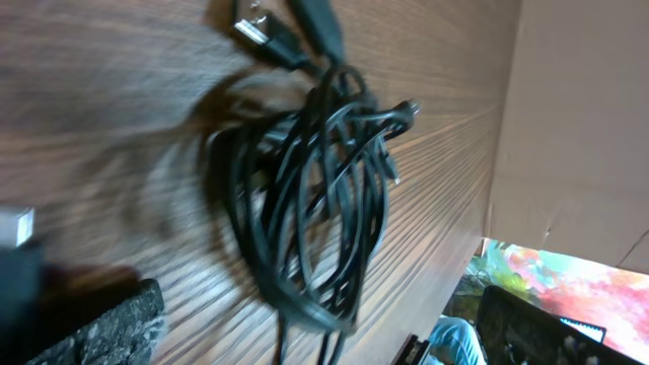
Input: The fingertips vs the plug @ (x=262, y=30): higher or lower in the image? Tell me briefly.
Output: In the image, the fingertips appear lower than the plug @ (x=262, y=30).
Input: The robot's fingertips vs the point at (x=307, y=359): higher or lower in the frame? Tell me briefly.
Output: The robot's fingertips are higher in the frame.
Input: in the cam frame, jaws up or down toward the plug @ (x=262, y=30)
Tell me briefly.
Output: Up, in the camera frame.
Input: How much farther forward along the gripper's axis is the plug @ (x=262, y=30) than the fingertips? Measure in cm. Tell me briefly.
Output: Estimated 4.6 centimetres.
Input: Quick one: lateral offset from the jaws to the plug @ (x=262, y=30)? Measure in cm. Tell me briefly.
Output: Probably 2.0 centimetres to the left.
